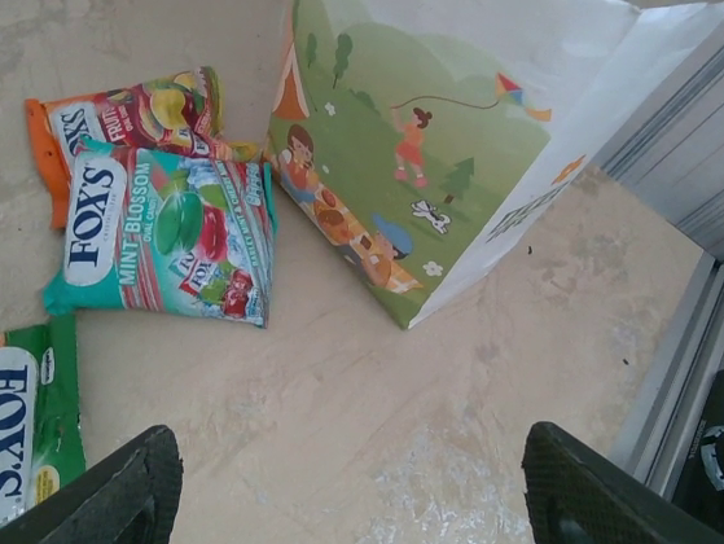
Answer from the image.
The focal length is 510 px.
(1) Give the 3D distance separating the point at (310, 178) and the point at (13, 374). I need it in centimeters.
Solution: 22.8
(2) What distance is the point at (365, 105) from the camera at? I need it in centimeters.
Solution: 29.5
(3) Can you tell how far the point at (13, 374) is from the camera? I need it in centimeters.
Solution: 28.4
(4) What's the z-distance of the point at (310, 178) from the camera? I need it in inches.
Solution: 14.8
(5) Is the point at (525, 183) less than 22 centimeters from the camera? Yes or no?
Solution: no
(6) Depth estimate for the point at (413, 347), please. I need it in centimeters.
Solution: 40.1
